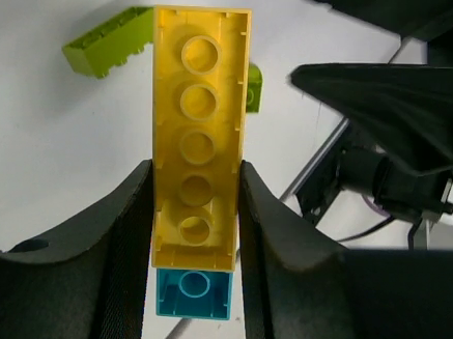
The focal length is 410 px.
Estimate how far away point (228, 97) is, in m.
0.13
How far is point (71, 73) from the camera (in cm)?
27.0
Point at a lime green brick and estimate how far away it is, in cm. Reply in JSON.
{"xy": [105, 48], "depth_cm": 25.1}
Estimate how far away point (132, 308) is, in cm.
9.5
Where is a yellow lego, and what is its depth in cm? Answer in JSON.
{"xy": [201, 43], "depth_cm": 12.5}
